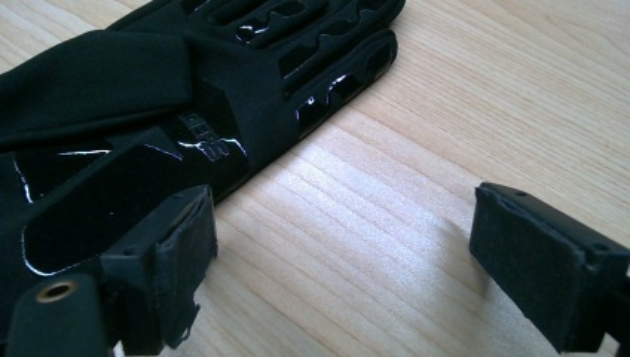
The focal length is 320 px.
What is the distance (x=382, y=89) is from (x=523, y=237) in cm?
8.6

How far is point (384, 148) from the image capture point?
0.411 feet

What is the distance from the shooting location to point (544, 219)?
68mm

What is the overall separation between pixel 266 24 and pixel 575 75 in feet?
0.468

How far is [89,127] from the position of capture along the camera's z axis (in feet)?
0.365

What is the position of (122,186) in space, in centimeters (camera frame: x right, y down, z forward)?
(-5.5, 0.2, 9.3)

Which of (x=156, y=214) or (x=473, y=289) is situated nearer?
(x=156, y=214)

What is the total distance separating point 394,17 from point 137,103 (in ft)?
0.388

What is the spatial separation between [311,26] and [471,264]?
0.373 ft

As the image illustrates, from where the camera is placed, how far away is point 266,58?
0.429ft

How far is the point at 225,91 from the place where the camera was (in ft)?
0.405

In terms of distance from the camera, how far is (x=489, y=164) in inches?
4.86

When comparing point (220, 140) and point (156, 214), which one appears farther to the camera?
point (220, 140)

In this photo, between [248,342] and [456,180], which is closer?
[248,342]

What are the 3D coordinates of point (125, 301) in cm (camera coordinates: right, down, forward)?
(-3.6, 2.3, 6.0)

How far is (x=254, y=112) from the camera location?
0.122m

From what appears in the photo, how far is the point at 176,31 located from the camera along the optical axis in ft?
0.444

